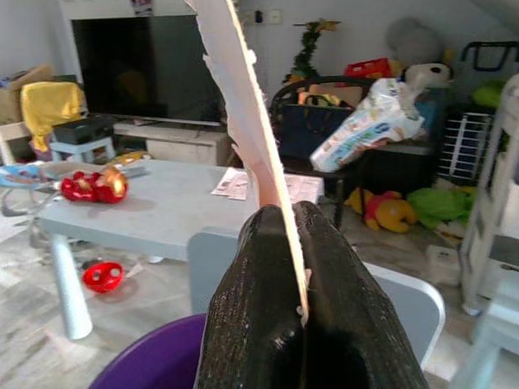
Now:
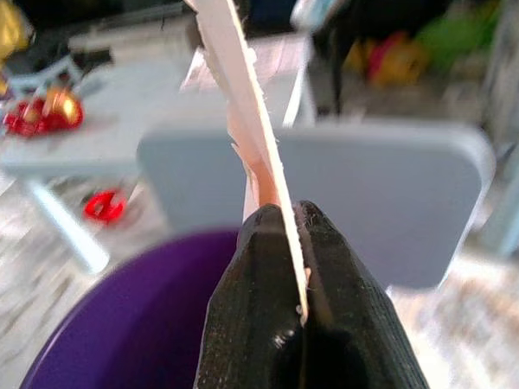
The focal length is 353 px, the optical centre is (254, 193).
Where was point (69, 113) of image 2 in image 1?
[117, 191]
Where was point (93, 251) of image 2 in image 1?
[83, 317]
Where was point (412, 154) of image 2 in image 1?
[394, 290]
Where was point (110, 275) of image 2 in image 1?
[161, 327]
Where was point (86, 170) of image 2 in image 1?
[116, 241]
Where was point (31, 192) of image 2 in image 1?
[54, 248]
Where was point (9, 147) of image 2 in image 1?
[53, 203]
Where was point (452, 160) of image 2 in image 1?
[420, 301]
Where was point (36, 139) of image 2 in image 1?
[79, 204]
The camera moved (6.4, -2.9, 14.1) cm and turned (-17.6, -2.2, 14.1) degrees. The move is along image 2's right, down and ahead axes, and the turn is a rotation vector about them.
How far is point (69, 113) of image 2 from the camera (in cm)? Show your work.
Same point in image 1: (117, 191)
Lens distortion: small
Without the rotation = (117, 191) rotated by (17.6, 2.2, -14.1) degrees = (118, 114)
Disparity in x = 118 − 69 = 49 px
Pixels from centre = 118 − 254 = -136 px
Depth = (focal length × move right − pixels from centre × move ahead) / disparity = (353 × 6.4 − (-136) × 14.1) / 49 = (2259.2 − (-1917.6)) / 49 = 4176.8 / 49 = 85.2 cm
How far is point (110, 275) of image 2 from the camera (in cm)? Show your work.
Same point in image 1: (161, 327)
Lens distortion: small
Without the rotation = (161, 327) rotated by (17.6, 2.2, -14.1) degrees = (201, 228)
Disparity in x = 201 − 110 = 91 px
Pixels from centre = 201 − 254 = -53 px
Depth = (focal length × move right − pixels from centre × move ahead) / disparity = (353 × 6.4 − (-53) × 14.1) / 91 = (2259.2 − (-747.3)) / 91 = 3006.5 / 91 = 33.0 cm
